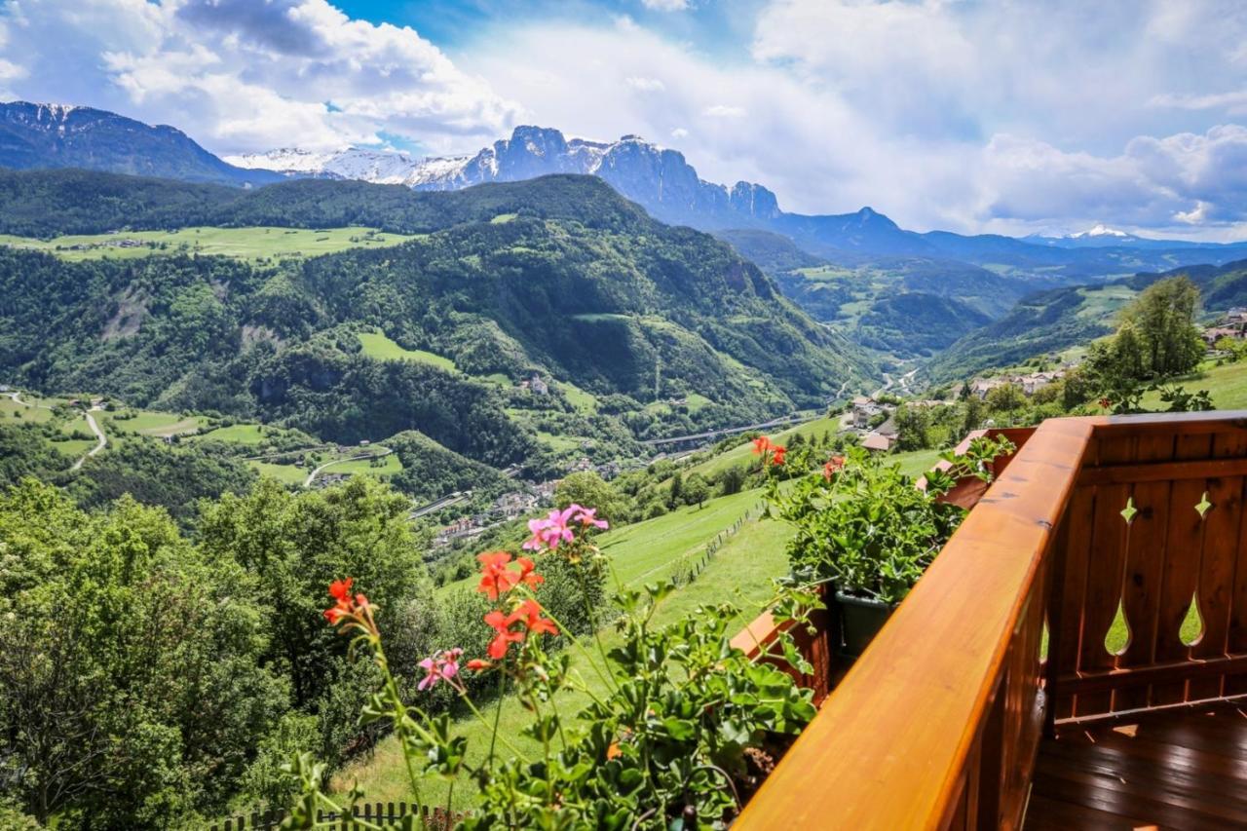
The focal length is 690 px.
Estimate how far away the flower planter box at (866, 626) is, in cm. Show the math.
Edge pixels: (854, 594), (854, 658)
True span ≈ 21.1 cm
Span in pixels = 658 - 594 = 64 px
Distance = focal length · true span / span in pixels = 690 · 21.1 / 64 = 227.5 cm
